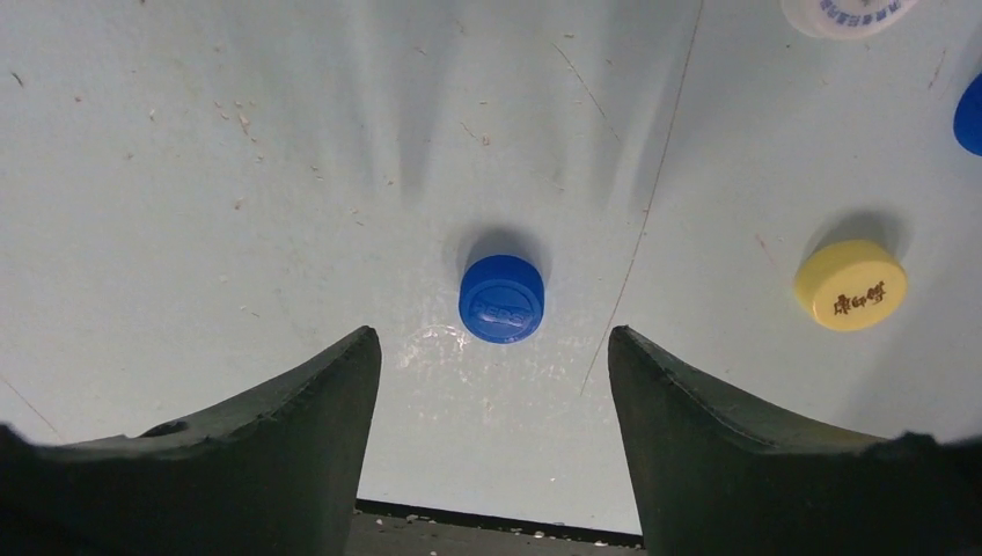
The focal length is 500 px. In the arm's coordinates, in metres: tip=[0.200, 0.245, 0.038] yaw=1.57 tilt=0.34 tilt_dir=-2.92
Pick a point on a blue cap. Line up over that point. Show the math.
Blue cap: pixel (503, 290)
Where the gripper would land: (497, 301)
Gap right in the image ≈ 0.002 m
Gap up in the image ≈ 0.004 m
Image right, in the arm's axes = (cos(yaw), sin(yaw)) = (cos(1.57), sin(1.57)) = (0.001, 1.000)
Image up, in the arm's axes = (-sin(yaw), cos(yaw)) = (-1.000, 0.001)
Move = gap right · image right + gap up · image up = 0.002 · (0.001, 1.000) + 0.004 · (-1.000, 0.001) = (-0.004, 0.002) m
Goal = tip + move = (0.200, 0.245) + (-0.004, 0.002) = (0.196, 0.247) m
Length of the move = √((-0.004)² + 0.002²) = 0.004 m
Lined up to begin with (within 0.02 m)? 0.004 < 0.02, so yes
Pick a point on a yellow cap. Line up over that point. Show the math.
Yellow cap: pixel (850, 280)
Where the gripper would land: (497, 301)
Gap right in the image ≈ 0.113 m
Gap up in the image ≈ 0.009 m
Image right, in the arm's axes = (cos(yaw), sin(yaw)) = (cos(1.57), sin(1.57)) = (0.001, 1.000)
Image up, in the arm's axes = (-sin(yaw), cos(yaw)) = (-1.000, 0.001)
Move = gap right · image right + gap up · image up = 0.113 · (0.001, 1.000) + 0.009 · (-1.000, 0.001) = (-0.009, 0.113) m
Goal = tip + move = (0.200, 0.245) + (-0.009, 0.113) = (0.191, 0.358) m
Length of the move = √((-0.009)² + 0.113²) = 0.113 m
Lined up to begin with (within 0.02 m)? 0.113 ≥ 0.02, so no
